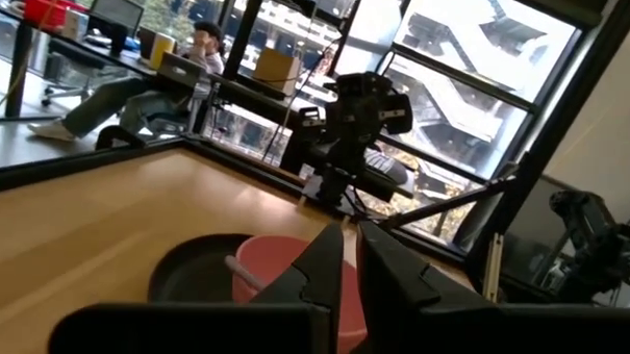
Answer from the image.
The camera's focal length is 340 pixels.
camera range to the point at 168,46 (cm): 215
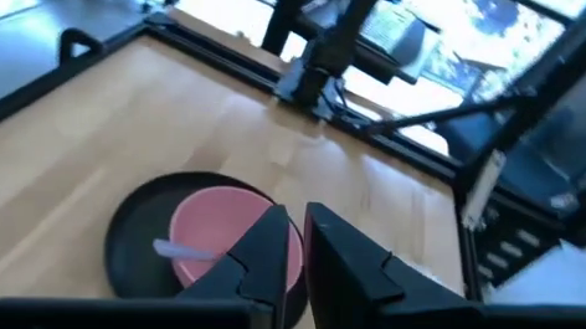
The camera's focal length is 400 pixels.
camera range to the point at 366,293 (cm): 6
